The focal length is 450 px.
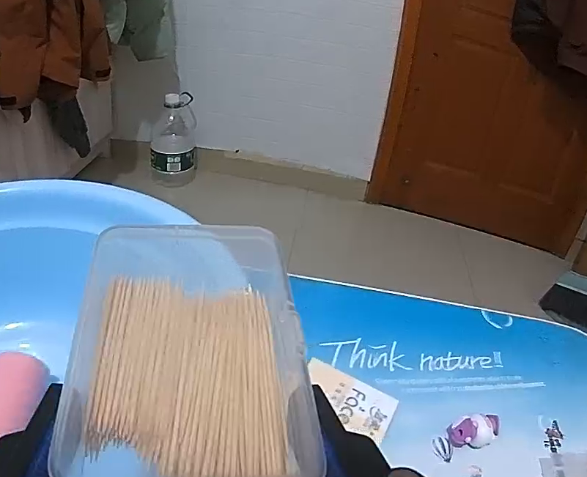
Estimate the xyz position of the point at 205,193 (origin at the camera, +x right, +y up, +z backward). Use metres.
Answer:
(-0.306, 0.161, -1.551)

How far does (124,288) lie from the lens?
133 millimetres

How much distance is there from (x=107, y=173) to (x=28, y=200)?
4.655ft

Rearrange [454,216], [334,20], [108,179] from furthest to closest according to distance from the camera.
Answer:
1. [454,216]
2. [108,179]
3. [334,20]

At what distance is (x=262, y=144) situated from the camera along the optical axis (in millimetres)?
1625

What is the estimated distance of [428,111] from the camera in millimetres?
1458

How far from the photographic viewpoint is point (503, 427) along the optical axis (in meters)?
0.28

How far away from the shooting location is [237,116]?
157.3 centimetres

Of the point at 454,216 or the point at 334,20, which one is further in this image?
the point at 454,216

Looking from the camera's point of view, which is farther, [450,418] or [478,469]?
[450,418]

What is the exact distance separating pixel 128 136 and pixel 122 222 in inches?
61.03

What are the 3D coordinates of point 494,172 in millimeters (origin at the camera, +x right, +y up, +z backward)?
(755, 248, -1532)

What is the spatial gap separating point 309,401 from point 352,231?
1.41 m

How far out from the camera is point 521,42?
4.085 feet

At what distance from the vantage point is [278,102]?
5.006 feet

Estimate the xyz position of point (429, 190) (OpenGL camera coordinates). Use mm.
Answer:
(511, 181, -1613)

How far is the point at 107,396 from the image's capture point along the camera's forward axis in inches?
4.08

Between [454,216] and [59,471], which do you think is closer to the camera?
[59,471]

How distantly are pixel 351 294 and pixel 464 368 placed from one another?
0.11m

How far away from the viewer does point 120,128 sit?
1635mm

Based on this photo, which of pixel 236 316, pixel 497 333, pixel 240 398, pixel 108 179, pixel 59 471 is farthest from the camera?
pixel 108 179

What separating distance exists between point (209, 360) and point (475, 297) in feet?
4.49

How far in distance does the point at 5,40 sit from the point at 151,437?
101.3cm
